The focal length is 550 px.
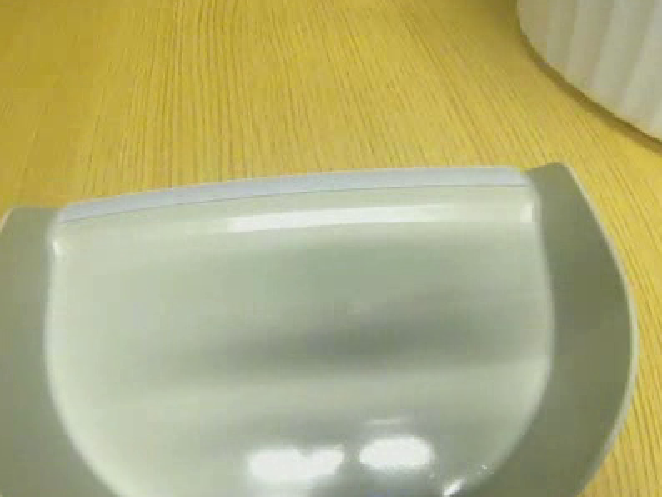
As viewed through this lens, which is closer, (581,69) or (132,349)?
(132,349)

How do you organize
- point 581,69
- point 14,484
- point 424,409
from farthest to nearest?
point 581,69
point 424,409
point 14,484

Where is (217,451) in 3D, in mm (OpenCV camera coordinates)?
(-34, 69, 147)

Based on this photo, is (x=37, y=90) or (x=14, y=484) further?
(x=37, y=90)

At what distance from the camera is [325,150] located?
22.8cm

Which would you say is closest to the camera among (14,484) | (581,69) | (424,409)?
(14,484)

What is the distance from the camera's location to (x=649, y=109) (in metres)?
0.22

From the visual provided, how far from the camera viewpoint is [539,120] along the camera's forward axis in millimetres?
240

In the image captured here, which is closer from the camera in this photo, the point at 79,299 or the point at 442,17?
the point at 79,299

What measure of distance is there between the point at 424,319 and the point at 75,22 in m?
0.32

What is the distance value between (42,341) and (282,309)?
0.280ft

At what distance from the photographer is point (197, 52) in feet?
0.89

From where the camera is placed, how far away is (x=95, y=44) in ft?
0.95

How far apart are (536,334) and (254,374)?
94mm

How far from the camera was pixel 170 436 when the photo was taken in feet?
0.49

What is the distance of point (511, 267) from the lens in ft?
0.58

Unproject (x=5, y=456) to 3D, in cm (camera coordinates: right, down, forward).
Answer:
(-9.2, 6.2, 11.9)

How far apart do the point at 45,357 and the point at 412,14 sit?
27.9 cm

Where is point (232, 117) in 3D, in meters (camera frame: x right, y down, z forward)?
(-0.044, -0.071, 0.241)

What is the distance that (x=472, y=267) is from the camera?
178 mm

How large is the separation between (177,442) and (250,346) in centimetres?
4.2

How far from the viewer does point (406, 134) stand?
0.23 m

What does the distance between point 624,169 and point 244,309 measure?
0.19 metres
